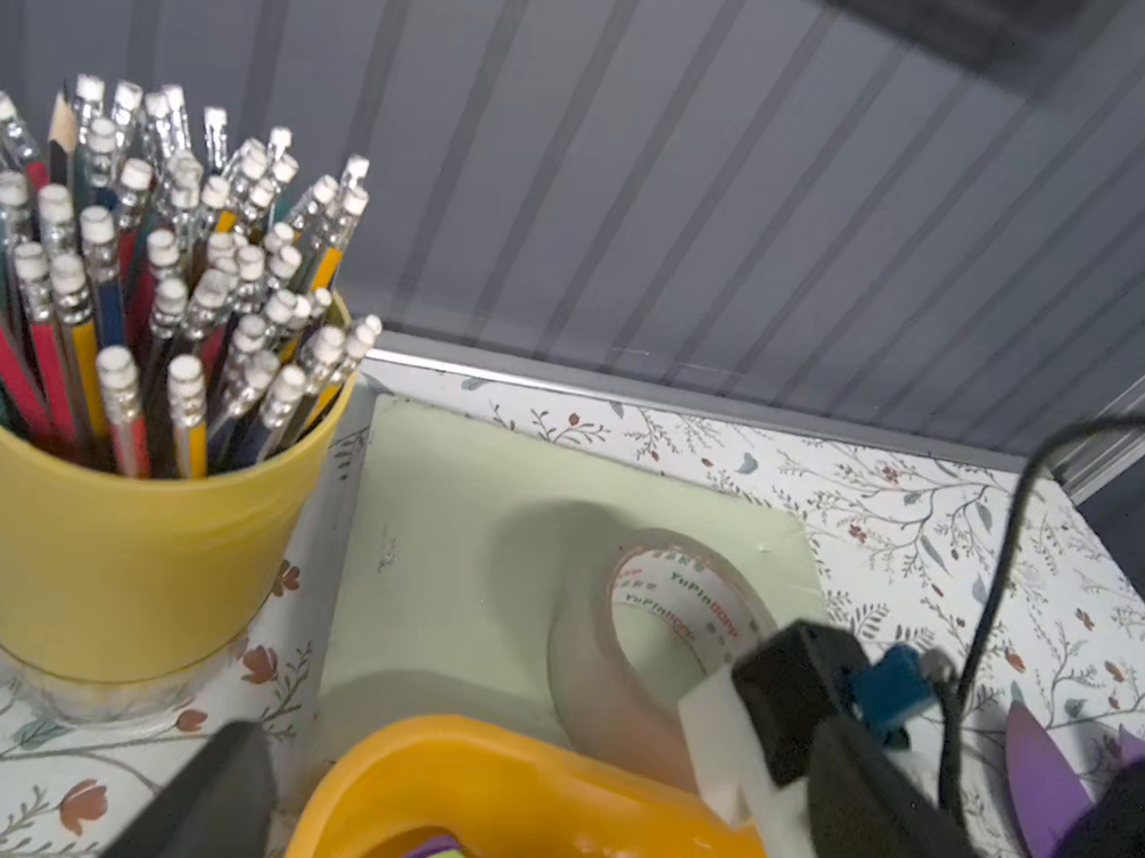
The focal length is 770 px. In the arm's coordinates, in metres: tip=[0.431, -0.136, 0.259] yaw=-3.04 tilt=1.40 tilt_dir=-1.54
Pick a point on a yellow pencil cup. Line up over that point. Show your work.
Yellow pencil cup: pixel (116, 541)
Going straight down, the gripper lands: below the image
Offset right in the image ≈ -0.073 m
Offset up in the image ≈ 0.084 m
Image right, in the arm's axes = (cos(yaw), sin(yaw)) = (cos(-3.04), sin(-3.04)) = (-0.995, -0.101)
Image up, in the arm's axes = (-sin(yaw), cos(yaw)) = (0.101, -0.995)
Move = offset right · image right + offset up · image up = -0.073 · (-0.995, -0.101) + 0.084 · (0.101, -0.995) = (0.081, -0.076) m
Target = tip + move = (0.431, -0.136) + (0.081, -0.076) = (0.512, -0.212) m
Length of the move = √(0.081² + (-0.076)²) = 0.111 m
Lined up to begin with (within 0.02 m)? 0.111 ≥ 0.02, so no
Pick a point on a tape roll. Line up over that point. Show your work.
Tape roll: pixel (650, 625)
Going straight down, the gripper lands: below the image
Offset right in the image ≈ 0.150 m
Offset up in the image ≈ 0.168 m
Image right, in the arm's axes = (cos(yaw), sin(yaw)) = (cos(-3.04), sin(-3.04)) = (-0.995, -0.101)
Image up, in the arm's axes = (-sin(yaw), cos(yaw)) = (0.101, -0.995)
Move = offset right · image right + offset up · image up = 0.150 · (-0.995, -0.101) + 0.168 · (0.101, -0.995) = (-0.132, -0.182) m
Target = tip + move = (0.431, -0.136) + (-0.132, -0.182) = (0.299, -0.318) m
Length of the move = √((-0.132)² + (-0.182)²) = 0.225 m
Lined up to begin with (within 0.02 m)? 0.225 ≥ 0.02, so no
